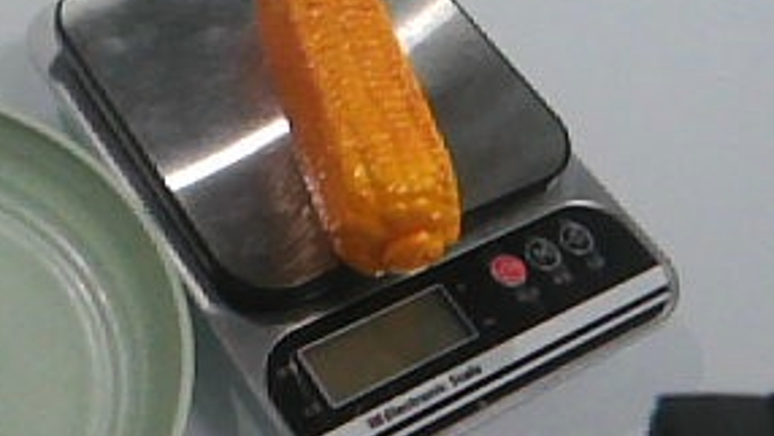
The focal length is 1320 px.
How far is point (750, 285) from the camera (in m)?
0.469
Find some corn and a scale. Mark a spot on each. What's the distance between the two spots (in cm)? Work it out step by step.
Corn: at (372, 153), depth ≈ 37.5 cm
Scale: at (361, 366), depth ≈ 39.2 cm
Offset in the image plane ≈ 6.3 cm
Depth offset = 39.2 - 37.5 = 1.7 cm
Distance = √(offset in the image plane² + depth offset²) = √(6.3² + 1.7²) = 6.5 cm
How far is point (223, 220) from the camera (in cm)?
39.9
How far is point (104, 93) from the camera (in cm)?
42.3
